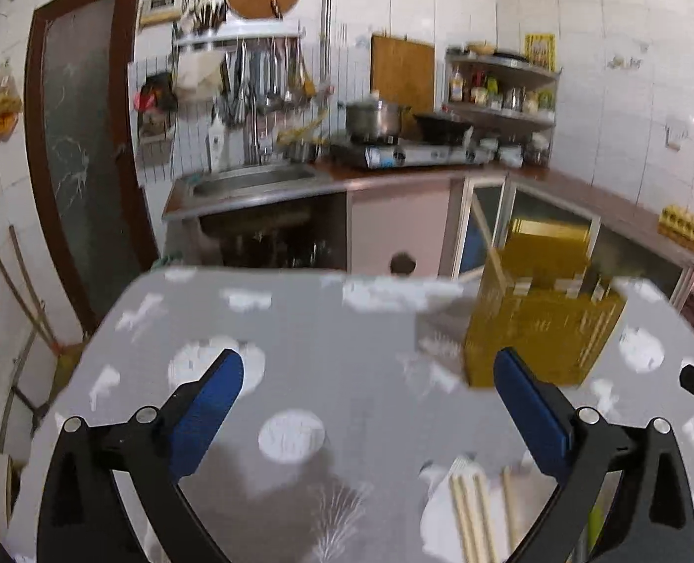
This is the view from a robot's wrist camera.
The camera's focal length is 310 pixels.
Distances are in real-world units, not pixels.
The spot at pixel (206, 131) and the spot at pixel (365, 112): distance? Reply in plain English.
My estimate is 73.1 cm.
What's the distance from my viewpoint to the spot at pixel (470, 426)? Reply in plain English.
Its depth is about 26.1 cm.
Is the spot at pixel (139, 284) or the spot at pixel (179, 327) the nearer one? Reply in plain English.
The nearer one is the spot at pixel (179, 327).
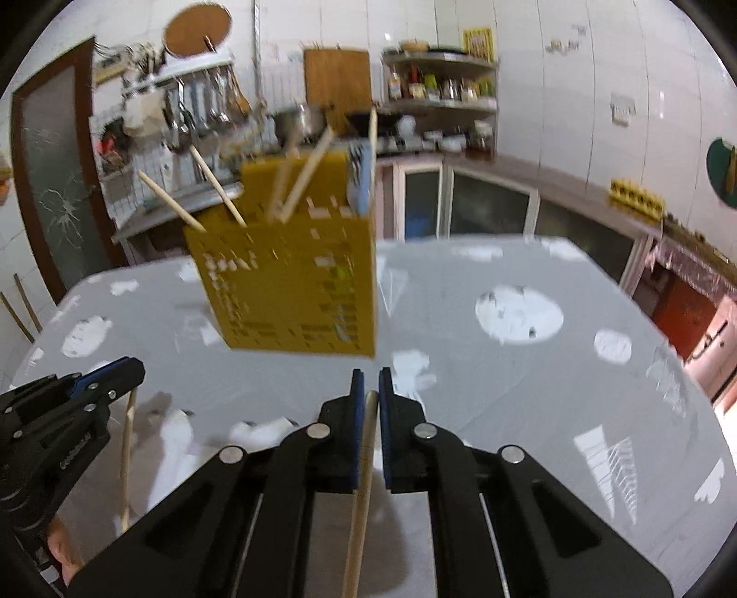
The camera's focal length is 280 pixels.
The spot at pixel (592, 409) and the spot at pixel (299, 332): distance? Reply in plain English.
My estimate is 27.7 cm.
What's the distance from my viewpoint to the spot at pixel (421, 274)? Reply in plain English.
Its depth is about 35.6 cm.
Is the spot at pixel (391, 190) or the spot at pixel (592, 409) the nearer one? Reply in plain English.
The nearer one is the spot at pixel (592, 409).
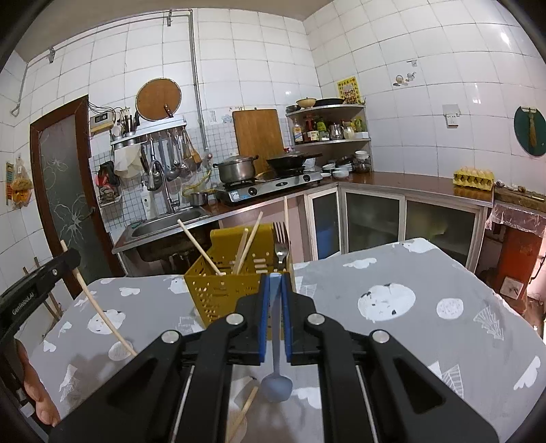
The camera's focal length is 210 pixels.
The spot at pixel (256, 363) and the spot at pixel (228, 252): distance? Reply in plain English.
My estimate is 28.8 cm.
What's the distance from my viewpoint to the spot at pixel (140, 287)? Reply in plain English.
Its depth is about 48.2 cm.
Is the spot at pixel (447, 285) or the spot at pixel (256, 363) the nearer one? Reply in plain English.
The nearer one is the spot at pixel (256, 363).
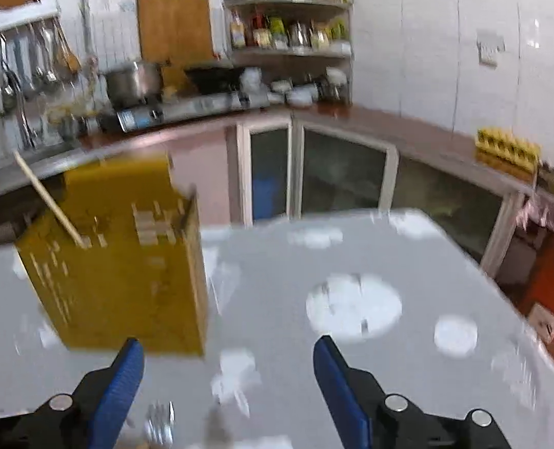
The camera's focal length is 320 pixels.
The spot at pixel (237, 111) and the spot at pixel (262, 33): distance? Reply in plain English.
My estimate is 67.9 cm.
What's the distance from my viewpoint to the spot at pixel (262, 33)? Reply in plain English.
Its depth is about 161.2 cm.
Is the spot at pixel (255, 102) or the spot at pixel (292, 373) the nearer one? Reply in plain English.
The nearer one is the spot at pixel (292, 373).
